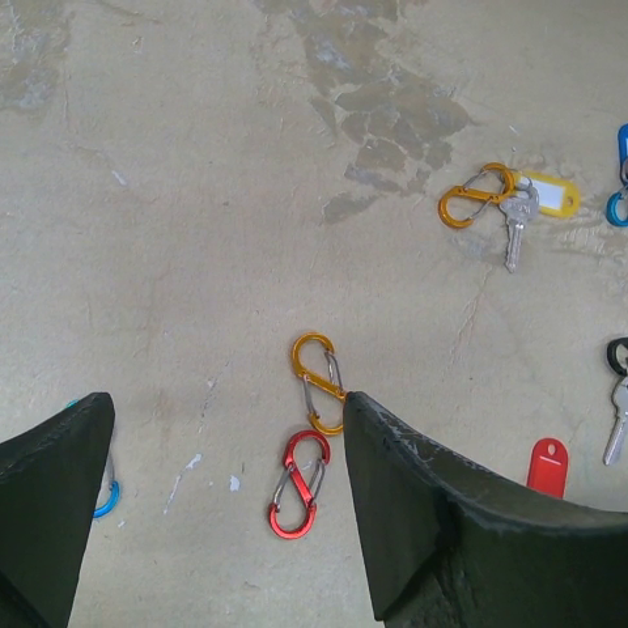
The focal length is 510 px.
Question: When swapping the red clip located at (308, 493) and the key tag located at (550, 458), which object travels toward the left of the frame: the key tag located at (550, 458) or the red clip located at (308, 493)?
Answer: the key tag

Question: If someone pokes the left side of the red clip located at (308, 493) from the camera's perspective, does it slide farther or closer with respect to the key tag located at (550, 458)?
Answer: closer

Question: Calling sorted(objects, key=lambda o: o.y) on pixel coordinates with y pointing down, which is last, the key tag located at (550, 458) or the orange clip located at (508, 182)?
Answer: the key tag

